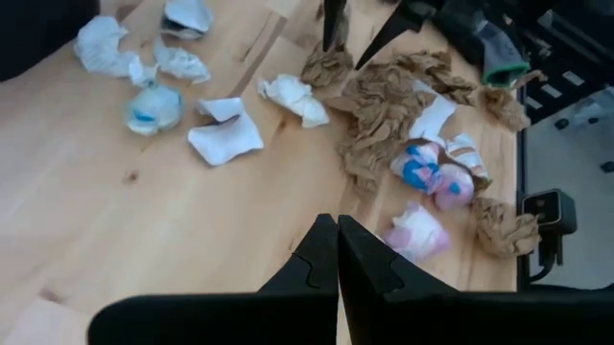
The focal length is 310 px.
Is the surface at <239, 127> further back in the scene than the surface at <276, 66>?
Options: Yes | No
No
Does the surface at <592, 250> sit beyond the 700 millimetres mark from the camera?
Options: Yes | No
Yes
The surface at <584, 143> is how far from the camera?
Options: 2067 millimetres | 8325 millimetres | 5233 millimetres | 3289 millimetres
2067 millimetres
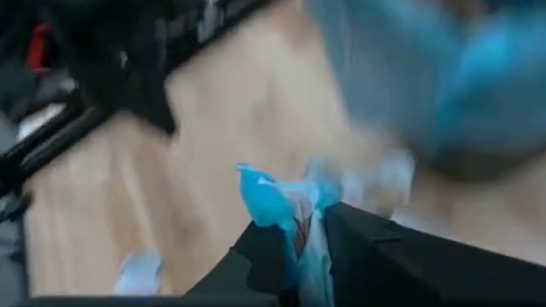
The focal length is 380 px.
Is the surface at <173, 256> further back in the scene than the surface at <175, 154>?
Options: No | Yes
No
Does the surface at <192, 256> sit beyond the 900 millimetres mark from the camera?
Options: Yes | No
No
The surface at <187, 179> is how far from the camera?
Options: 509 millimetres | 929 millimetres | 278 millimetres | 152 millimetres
509 millimetres
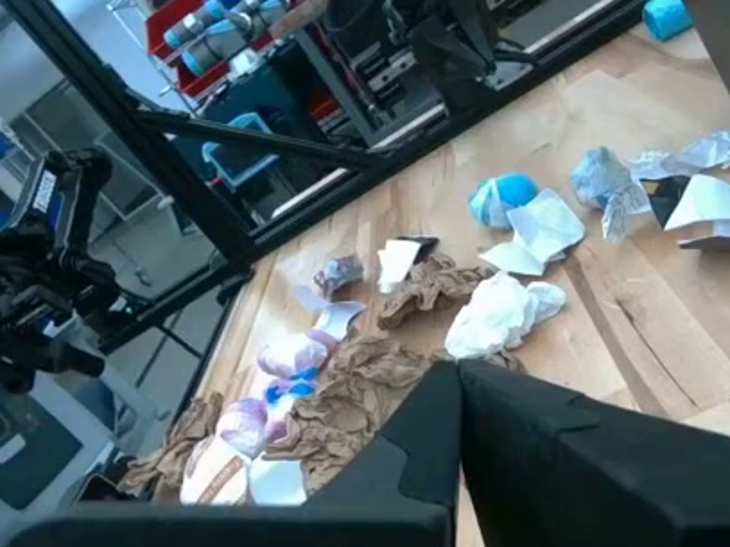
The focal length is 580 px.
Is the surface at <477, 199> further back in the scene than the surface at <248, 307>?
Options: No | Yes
No
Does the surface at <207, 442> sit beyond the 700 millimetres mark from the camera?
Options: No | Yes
No
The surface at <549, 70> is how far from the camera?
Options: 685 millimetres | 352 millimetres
685 millimetres
